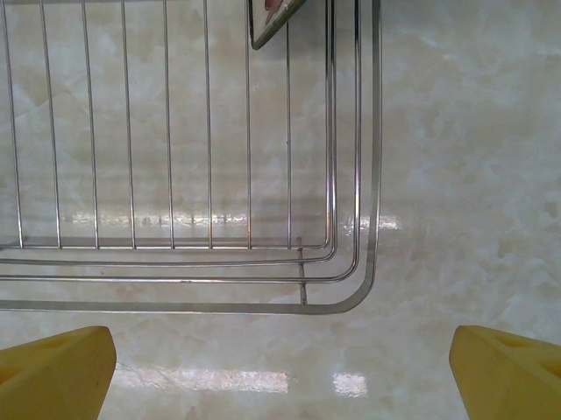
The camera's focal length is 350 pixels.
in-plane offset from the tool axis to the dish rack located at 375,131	Right: 7.6 cm, up: 1.2 cm
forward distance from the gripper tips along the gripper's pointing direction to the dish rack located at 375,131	20.6 cm
